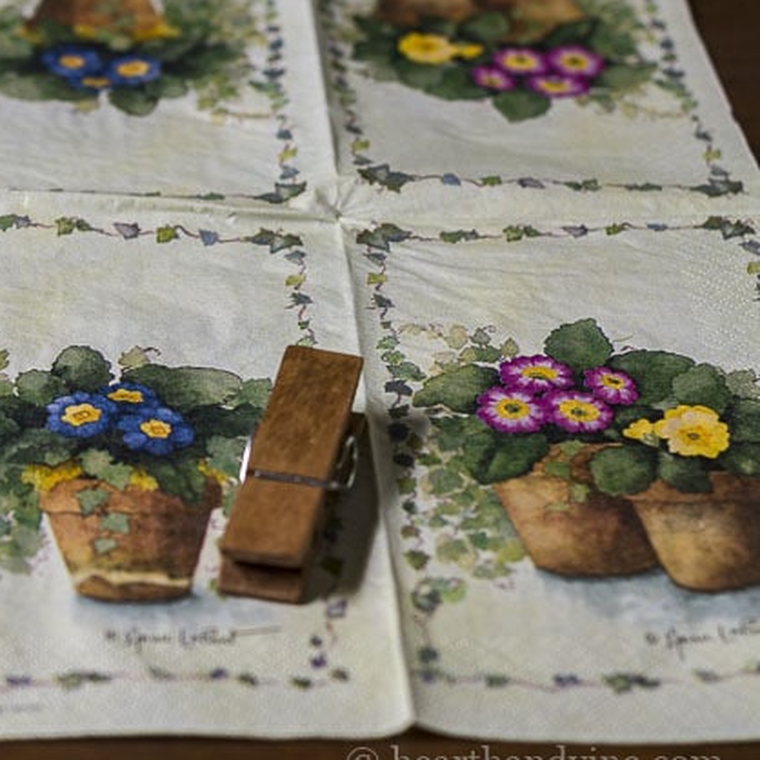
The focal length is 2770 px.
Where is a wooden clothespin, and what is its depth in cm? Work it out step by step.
Position in the image: (291, 475)
Opposite edges: (251, 595), (333, 351)
Size in pixels = √((333 − 251)² + (595 − 351)²) = 257 px
Actual size ≈ 5.0 cm
Distance from the camera = focal length × actual size ÷ size in pixels = 2770 × 5.0 ÷ 257 = 53.9 cm
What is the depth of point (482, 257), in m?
0.612
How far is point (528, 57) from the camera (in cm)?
68.6
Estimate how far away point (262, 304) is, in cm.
60.0
